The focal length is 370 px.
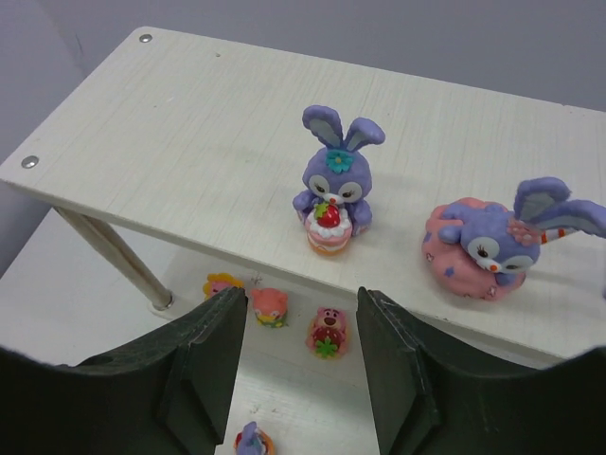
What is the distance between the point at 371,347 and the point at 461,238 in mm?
96

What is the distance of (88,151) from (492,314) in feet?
0.947

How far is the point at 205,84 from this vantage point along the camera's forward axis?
30.5 centimetres

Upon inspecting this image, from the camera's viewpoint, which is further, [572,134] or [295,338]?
[295,338]

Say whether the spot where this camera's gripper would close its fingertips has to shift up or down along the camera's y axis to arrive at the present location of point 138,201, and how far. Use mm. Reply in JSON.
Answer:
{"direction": "up", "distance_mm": 35}

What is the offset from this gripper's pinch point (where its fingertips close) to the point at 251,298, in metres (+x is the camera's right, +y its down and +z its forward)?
(-0.063, 0.077, 0.350)

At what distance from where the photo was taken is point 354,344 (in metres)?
0.469

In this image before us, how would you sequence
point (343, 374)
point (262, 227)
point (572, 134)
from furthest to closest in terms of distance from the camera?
point (343, 374), point (572, 134), point (262, 227)

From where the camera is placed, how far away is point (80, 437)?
4.4cm

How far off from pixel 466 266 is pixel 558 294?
0.067 meters

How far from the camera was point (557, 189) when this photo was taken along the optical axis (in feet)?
0.443

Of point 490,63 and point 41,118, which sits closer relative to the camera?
point 490,63

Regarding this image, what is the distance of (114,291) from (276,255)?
18.22 inches

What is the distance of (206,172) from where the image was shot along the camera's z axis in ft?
0.844

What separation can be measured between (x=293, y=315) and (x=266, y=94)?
0.966ft

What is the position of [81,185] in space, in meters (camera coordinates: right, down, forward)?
(-0.152, -0.028, 0.256)

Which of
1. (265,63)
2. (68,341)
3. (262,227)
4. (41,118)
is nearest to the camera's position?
(262,227)

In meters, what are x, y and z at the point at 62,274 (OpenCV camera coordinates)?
(-0.387, 0.078, 0.600)

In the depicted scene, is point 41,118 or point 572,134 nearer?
point 572,134

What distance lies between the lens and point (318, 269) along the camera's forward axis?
21.8cm

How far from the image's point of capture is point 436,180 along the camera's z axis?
24.8cm

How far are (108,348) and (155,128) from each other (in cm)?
39.8

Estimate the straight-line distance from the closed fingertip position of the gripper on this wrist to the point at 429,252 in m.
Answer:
0.087

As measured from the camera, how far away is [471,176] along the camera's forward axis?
24.8cm

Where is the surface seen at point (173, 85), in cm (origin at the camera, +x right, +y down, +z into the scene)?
(-10.5, -11.6, 30.6)

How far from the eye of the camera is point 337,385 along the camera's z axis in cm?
50.5

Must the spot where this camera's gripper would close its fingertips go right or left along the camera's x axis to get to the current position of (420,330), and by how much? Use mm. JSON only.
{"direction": "right", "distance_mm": 32}
